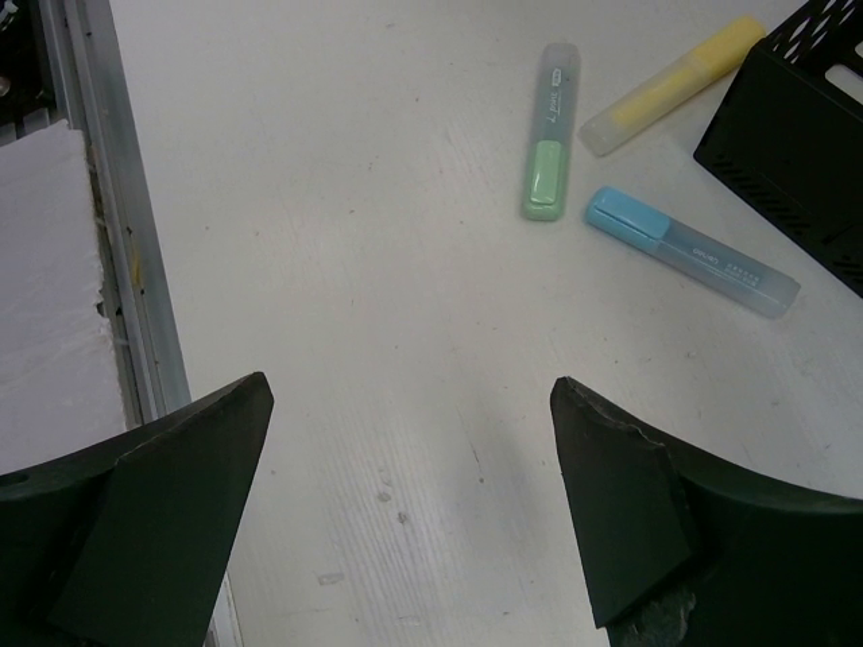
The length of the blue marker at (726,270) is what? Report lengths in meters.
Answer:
Looks like 0.117 meters.
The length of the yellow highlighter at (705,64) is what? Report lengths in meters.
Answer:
Looks like 0.119 meters.
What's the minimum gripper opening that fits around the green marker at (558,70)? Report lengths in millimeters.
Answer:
24 millimeters wide.
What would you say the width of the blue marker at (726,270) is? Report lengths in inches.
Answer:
Just about 0.9 inches.
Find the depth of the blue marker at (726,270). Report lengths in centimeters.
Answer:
Its depth is about 28.0 centimeters.
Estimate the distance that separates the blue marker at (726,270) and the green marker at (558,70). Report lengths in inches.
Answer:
Straight line: 6.2 inches.
